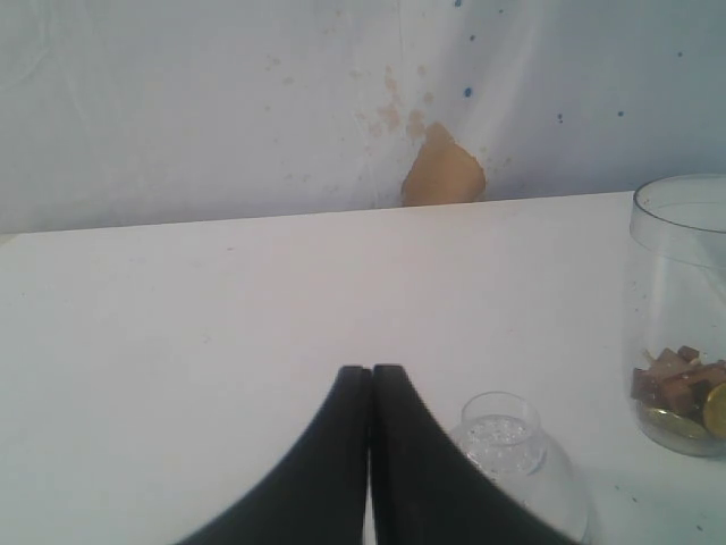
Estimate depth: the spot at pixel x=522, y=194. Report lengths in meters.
0.707 m
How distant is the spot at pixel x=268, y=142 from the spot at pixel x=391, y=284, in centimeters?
26.2 cm
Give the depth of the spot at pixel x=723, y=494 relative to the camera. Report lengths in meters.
0.310 m
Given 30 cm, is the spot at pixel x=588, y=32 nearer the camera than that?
no
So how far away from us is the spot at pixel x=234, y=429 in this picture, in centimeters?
38.8 cm
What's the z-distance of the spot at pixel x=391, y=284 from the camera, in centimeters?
54.1 cm
